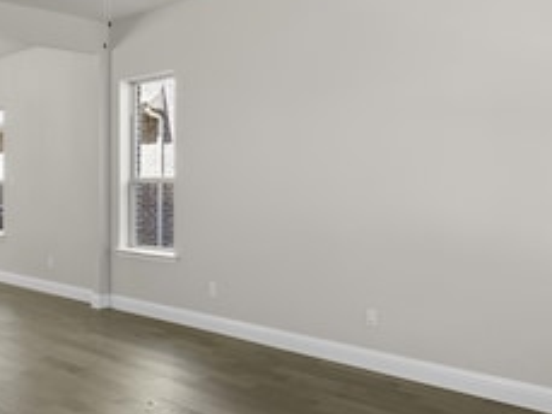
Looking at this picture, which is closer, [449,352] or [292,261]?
[449,352]

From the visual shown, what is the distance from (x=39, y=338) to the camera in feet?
16.8

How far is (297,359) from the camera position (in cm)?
472

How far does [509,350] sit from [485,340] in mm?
144

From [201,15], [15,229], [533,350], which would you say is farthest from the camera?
[15,229]

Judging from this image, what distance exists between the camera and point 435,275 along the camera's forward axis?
4166 mm

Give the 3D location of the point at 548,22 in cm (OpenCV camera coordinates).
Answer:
(149, -104, 367)

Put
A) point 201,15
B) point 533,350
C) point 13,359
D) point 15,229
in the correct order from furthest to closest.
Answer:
point 15,229 > point 201,15 > point 13,359 > point 533,350

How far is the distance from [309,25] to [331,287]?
6.34 ft

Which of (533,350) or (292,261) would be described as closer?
(533,350)

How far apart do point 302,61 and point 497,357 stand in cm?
240

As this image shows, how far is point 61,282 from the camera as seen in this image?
7008 mm

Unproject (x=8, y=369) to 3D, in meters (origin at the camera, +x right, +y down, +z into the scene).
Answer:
(-1.87, 1.12, 4.26)

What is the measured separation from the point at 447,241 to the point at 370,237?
549mm

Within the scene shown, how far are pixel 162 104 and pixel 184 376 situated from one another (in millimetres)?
2808

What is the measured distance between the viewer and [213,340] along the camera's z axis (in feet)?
17.1

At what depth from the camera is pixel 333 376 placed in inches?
171

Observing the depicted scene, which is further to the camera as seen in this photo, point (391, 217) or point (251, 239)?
point (251, 239)

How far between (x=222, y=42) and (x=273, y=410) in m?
3.04

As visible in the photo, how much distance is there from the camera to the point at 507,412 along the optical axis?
3778 millimetres

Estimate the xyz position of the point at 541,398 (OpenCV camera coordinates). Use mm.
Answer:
(1455, 1062, 3793)

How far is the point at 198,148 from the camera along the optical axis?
18.2ft

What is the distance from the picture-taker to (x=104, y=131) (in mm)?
6314
